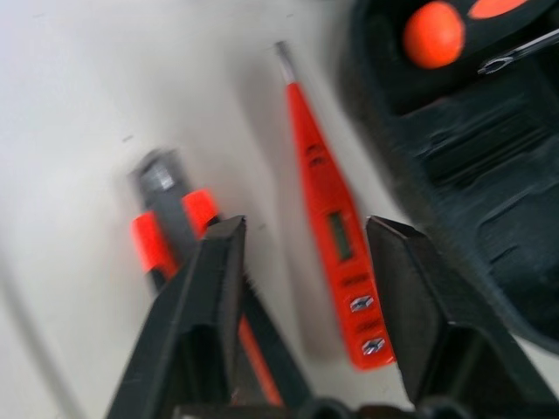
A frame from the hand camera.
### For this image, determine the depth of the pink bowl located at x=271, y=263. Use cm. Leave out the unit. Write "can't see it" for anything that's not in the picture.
can't see it

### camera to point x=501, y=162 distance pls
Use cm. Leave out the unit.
12.7

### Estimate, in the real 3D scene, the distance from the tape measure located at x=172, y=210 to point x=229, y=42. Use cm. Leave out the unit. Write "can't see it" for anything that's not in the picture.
can't see it

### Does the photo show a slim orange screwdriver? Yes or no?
Yes

